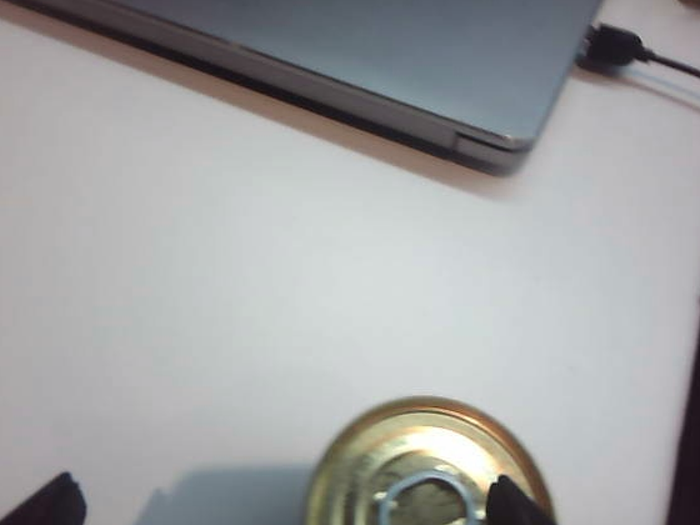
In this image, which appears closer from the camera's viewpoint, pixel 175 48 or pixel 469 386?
pixel 469 386

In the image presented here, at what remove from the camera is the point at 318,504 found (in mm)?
121

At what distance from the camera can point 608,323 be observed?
0.186 meters

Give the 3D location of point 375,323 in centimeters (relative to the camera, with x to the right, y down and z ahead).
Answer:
(0.8, 2.0, 18.5)

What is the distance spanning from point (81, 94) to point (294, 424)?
0.171 metres

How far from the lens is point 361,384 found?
173mm

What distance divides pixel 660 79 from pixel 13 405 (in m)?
0.276

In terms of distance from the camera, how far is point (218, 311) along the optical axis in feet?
0.610

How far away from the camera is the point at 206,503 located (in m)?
0.154

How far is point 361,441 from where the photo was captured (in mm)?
128

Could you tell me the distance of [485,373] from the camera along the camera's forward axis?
0.577ft

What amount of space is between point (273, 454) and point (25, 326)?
0.300 ft

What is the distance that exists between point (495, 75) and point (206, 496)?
0.176 meters

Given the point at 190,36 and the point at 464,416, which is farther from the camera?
the point at 190,36

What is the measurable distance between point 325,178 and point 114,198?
79 millimetres

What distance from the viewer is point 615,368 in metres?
0.178

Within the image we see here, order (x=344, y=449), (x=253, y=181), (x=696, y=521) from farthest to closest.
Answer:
(x=253, y=181)
(x=696, y=521)
(x=344, y=449)

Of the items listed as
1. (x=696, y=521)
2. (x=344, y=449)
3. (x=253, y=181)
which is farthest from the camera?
(x=253, y=181)

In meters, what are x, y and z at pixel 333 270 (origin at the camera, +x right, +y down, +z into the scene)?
(-0.006, 0.003, 0.195)

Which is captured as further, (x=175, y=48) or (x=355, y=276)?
(x=175, y=48)

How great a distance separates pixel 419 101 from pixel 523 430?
0.391 ft

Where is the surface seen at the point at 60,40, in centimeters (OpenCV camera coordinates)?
(-13.2, -10.1, 26.1)

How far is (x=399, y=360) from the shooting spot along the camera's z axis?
6.99 inches
